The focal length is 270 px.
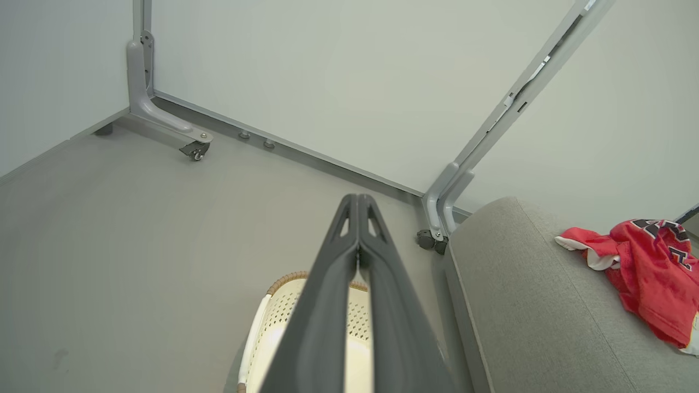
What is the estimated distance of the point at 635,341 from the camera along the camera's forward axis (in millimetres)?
369

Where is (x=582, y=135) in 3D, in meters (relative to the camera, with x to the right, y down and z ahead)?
(0.725, -0.166, 0.814)

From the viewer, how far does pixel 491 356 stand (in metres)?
0.498

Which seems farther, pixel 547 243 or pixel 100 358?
pixel 547 243

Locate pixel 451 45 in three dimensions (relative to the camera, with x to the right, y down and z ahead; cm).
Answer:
(25.9, -36.6, 68.0)

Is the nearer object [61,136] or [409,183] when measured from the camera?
[61,136]

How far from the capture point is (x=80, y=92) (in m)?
0.502

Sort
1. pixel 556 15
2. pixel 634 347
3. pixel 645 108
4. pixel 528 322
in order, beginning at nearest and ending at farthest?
pixel 634 347 < pixel 528 322 < pixel 556 15 < pixel 645 108

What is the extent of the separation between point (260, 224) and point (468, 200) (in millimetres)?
735

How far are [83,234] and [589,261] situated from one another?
3.116 ft

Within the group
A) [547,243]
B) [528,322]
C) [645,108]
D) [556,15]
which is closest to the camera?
[528,322]

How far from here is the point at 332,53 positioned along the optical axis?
27.42 inches

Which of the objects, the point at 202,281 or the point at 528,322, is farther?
the point at 202,281

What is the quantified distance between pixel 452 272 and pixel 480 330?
0.173m

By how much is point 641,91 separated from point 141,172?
54.22 inches

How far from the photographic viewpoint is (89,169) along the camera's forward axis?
59.2cm

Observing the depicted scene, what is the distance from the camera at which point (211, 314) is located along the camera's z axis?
492 mm

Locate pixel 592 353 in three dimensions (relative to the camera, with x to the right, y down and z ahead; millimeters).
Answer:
(356, 246, 373)

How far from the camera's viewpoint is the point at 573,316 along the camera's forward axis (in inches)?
16.37

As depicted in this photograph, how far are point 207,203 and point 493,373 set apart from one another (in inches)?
28.19

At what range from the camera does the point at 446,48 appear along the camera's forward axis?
0.685m

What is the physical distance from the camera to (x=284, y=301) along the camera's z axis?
0.465m

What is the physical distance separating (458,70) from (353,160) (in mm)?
404
